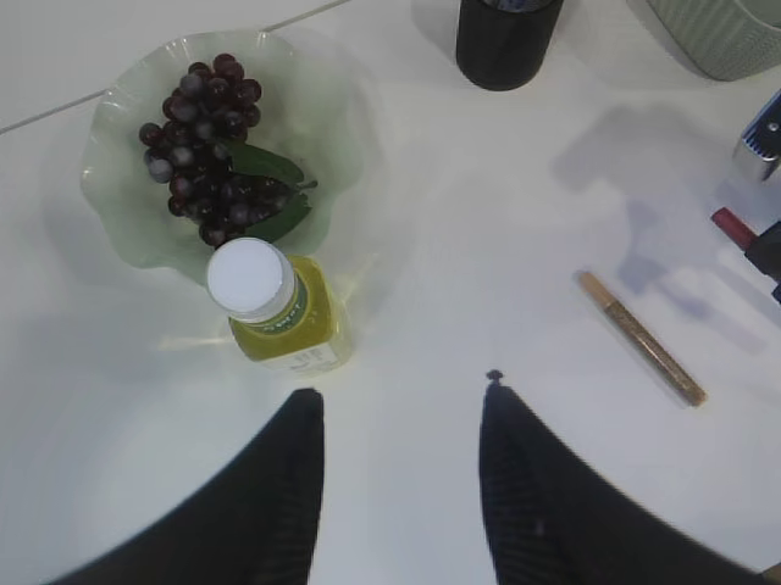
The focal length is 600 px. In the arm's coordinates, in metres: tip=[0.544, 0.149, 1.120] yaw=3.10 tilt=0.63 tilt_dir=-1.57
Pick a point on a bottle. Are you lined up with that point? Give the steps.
Bottle: pixel (276, 306)
Going straight down, the gripper lands at: (410, 433)
Offset right in the picture ≈ -0.066 m
Offset up in the picture ≈ 0.060 m
Picture right, in the arm's axes = (cos(yaw), sin(yaw)) = (cos(3.10), sin(3.10)) = (-0.999, 0.042)
Picture up, in the arm's axes = (-sin(yaw), cos(yaw)) = (-0.042, -0.999)
Move = offset right × picture right + offset up × picture up = -0.066 × (-0.999, 0.042) + 0.060 × (-0.042, -0.999) = (0.063, -0.063) m
New position = tip + move = (0.544, 0.149) + (0.063, -0.063) = (0.607, 0.086) m
Distance to move = √(0.063² + (-0.063)²) = 0.089 m
Lined up (within 0.02 m)? 0.089 ≥ 0.02, so no
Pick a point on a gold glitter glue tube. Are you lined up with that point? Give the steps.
Gold glitter glue tube: pixel (641, 339)
Going straight down, the gripper lands at: (410, 433)
Offset right in the picture ≈ 0.180 m
Offset up in the picture ≈ 0.073 m
Picture right, in the arm's axes = (cos(yaw), sin(yaw)) = (cos(3.10), sin(3.10)) = (-0.999, 0.042)
Picture up, in the arm's axes = (-sin(yaw), cos(yaw)) = (-0.042, -0.999)
Move = offset right × picture right + offset up × picture up = 0.180 × (-0.999, 0.042) + 0.073 × (-0.042, -0.999) = (-0.183, -0.065) m
New position = tip + move = (0.544, 0.149) + (-0.183, -0.065) = (0.361, 0.084) m
Distance to move = √((-0.183)² + (-0.065)²) = 0.194 m
Lined up (within 0.02 m)? 0.194 ≥ 0.02, so no
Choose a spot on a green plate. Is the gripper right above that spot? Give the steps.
Green plate: pixel (123, 213)
Going straight down, the gripper lands at: (410, 433)
Offset right in the picture ≈ -0.225 m
Offset up in the picture ≈ 0.166 m
Picture right, in the arm's axes = (cos(yaw), sin(yaw)) = (cos(3.10), sin(3.10)) = (-0.999, 0.042)
Picture up, in the arm's axes = (-sin(yaw), cos(yaw)) = (-0.042, -0.999)
Move = offset right × picture right + offset up × picture up = -0.225 × (-0.999, 0.042) + 0.166 × (-0.042, -0.999) = (0.218, -0.175) m
New position = tip + move = (0.544, 0.149) + (0.218, -0.175) = (0.762, -0.026) m
Distance to move = √(0.218² + (-0.175)²) = 0.280 m
Lined up (within 0.02 m)? 0.280 ≥ 0.02, so no
